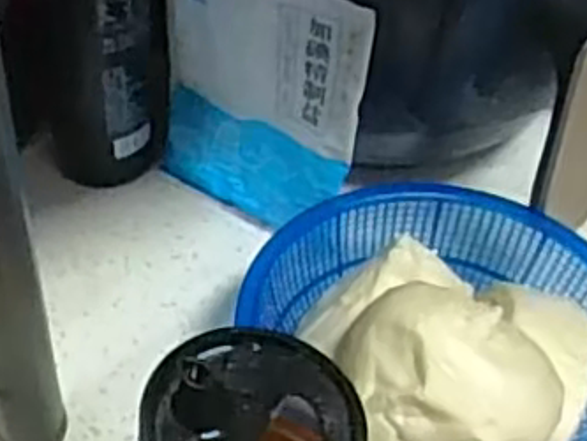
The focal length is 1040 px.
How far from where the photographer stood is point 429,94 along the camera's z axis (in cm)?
55.2

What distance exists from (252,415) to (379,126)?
0.270 metres

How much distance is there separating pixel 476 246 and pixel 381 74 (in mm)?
101

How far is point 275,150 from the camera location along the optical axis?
569 mm

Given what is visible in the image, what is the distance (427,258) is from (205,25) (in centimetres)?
16.6

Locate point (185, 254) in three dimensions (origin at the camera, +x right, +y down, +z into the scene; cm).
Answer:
(-6.0, 1.9, 57.6)

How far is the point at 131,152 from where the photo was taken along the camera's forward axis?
1.936ft

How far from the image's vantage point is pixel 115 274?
0.560 metres

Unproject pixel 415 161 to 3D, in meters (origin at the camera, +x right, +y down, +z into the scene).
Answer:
(0.066, -0.032, 0.598)

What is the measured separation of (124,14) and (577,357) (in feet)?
0.884

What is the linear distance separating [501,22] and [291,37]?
98 millimetres

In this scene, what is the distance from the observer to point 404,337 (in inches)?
16.18

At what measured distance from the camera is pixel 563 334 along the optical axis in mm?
476

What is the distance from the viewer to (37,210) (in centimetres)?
58.3

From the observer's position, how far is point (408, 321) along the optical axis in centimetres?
41.3

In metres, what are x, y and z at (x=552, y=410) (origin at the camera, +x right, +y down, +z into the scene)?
(0.101, 0.075, 0.424)

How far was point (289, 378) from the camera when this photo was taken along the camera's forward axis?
1.128 feet
